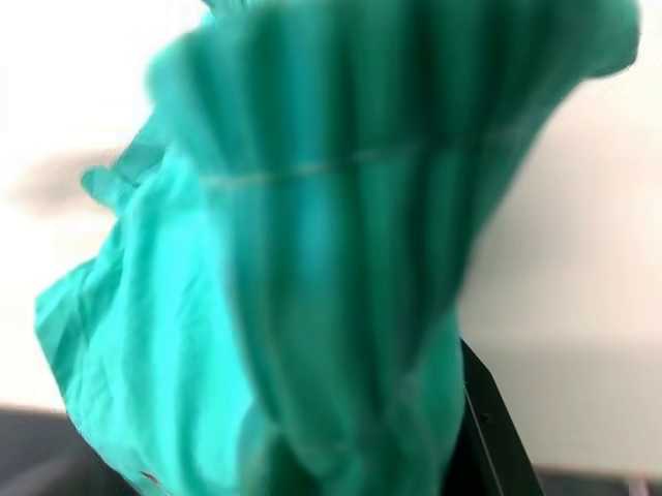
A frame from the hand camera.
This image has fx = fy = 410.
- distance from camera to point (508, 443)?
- Around 6.2 centimetres.
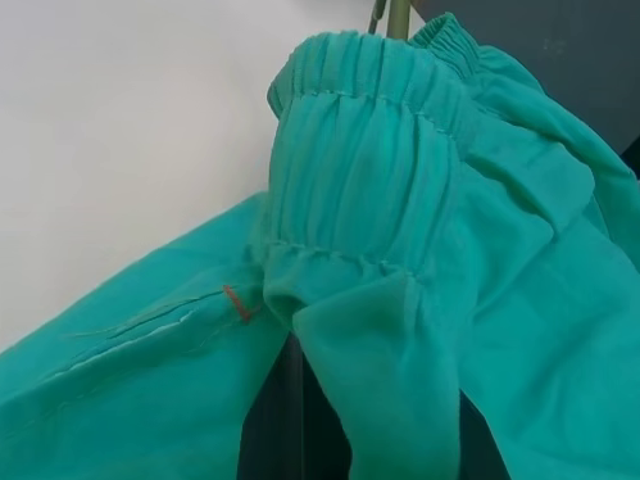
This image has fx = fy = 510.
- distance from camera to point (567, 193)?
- Around 16.0 centimetres.
